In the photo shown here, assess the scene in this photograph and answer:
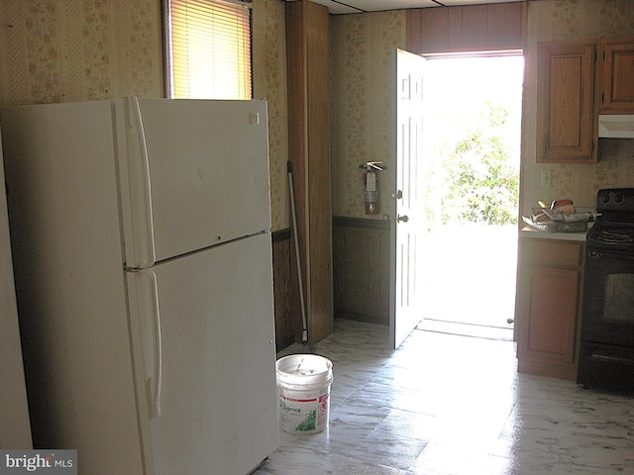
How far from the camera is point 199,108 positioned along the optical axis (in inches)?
94.4

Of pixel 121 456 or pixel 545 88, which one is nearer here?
pixel 121 456

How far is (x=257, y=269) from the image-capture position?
277 centimetres

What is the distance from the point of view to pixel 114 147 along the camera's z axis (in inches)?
82.9

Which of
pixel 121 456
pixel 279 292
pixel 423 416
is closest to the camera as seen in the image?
pixel 121 456

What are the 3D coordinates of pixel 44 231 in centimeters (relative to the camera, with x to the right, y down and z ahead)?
(-97, -2, 232)

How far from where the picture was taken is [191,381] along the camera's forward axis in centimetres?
245

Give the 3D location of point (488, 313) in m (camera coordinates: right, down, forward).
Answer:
(1.38, 0.61, 5.23)

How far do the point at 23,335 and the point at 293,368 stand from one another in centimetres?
140

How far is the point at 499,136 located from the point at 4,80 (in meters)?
6.84

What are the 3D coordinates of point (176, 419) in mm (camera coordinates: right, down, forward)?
(-515, 667, 2389)

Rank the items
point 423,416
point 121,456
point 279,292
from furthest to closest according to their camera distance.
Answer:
point 279,292, point 423,416, point 121,456

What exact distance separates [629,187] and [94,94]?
324 centimetres

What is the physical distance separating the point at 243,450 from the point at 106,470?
23.5 inches

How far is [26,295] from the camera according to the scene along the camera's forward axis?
243cm

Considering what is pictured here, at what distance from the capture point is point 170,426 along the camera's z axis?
2.36 meters

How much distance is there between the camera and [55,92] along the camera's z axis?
2.67 meters

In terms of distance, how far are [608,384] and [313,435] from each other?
5.69 feet

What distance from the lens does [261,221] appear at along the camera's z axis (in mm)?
2787

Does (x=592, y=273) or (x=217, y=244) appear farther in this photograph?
(x=592, y=273)

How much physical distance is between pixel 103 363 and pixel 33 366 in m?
0.39

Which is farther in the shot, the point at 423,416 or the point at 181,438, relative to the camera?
the point at 423,416

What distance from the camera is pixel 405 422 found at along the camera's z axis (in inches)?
135
